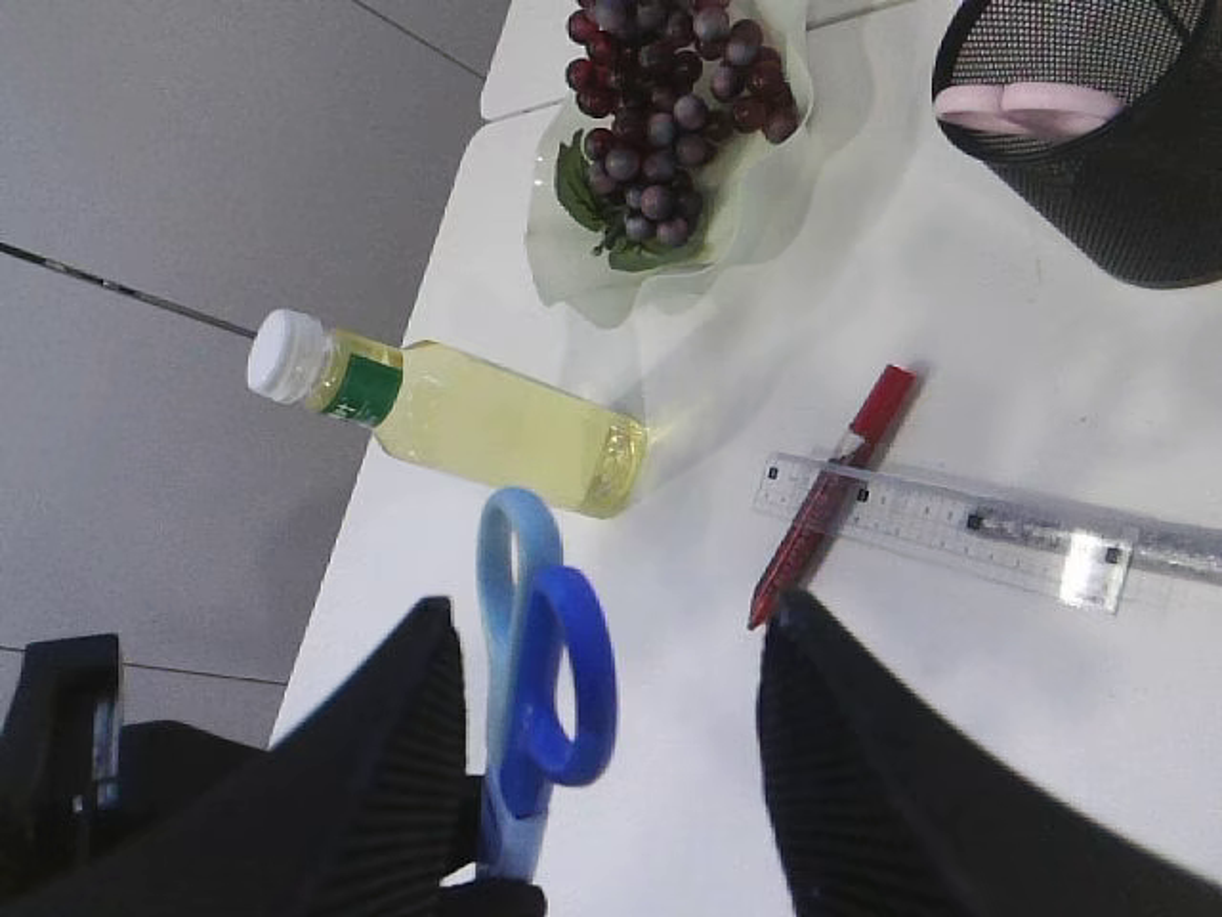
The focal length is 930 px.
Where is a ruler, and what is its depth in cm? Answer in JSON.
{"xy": [1083, 554], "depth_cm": 32.1}
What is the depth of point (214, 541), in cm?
109.6
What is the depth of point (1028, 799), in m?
0.07
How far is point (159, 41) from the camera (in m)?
0.99
